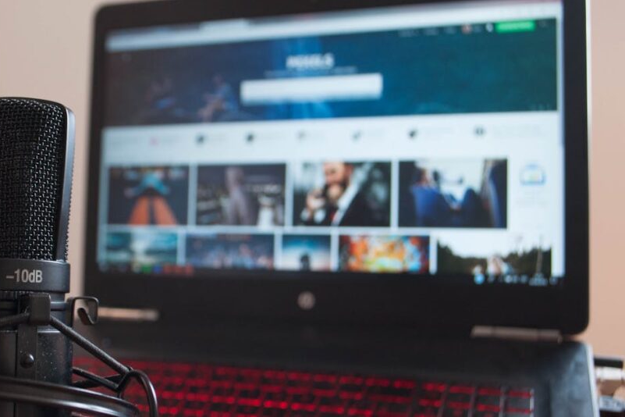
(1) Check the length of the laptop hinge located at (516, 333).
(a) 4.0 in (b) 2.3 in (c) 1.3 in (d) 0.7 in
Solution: b
